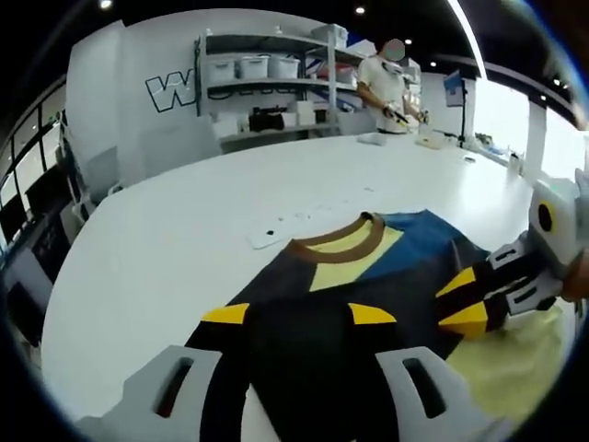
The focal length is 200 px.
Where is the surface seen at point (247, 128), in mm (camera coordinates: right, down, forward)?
(-513, -913, 1736)

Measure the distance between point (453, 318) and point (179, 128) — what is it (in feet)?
3.925

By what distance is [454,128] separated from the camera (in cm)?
326.5

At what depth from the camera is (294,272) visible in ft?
0.644

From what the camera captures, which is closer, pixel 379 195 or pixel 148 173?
pixel 379 195

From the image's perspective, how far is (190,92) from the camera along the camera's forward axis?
1.623 m

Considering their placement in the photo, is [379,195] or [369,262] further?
[379,195]

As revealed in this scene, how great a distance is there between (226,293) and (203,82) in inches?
70.66

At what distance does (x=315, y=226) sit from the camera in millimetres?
272

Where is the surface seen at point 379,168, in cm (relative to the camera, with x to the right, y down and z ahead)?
(22.8, -14.9, 50.7)

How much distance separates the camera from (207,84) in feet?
4.085

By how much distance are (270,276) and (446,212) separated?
0.337 metres

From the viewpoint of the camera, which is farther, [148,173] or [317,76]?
[317,76]

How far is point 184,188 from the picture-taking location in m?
0.435

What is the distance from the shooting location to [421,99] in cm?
359.4

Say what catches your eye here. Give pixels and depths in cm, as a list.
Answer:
- white table [184,239]: 25.5 cm

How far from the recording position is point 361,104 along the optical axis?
9.991 feet

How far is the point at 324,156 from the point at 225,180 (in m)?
0.330
